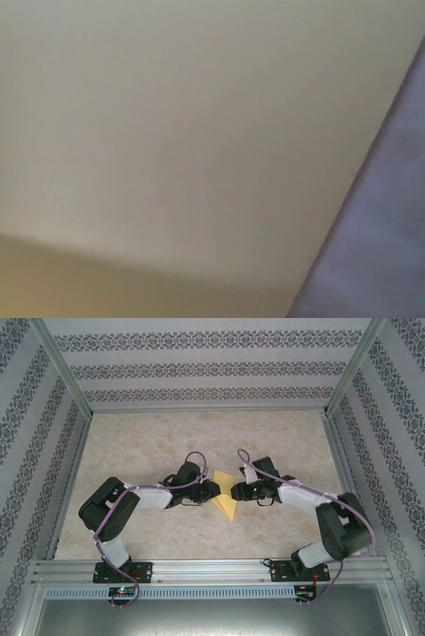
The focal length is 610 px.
The actual distance between pixel (240, 122) and pixel (411, 88) is close to 0.033 m.
The distance separating pixel (380, 181) and pixel (264, 260) is roughly 0.028 m.
Going straight from pixel (285, 22) to pixel (266, 125) covers 0.020 m.
Pixel (264, 260) has a depth from the camera of 0.125 m.
The depth of pixel (240, 122) is 0.123 m.
Pixel (380, 181) sits 0.120 m from the camera.
Pixel (411, 88) sits 0.119 m from the camera.
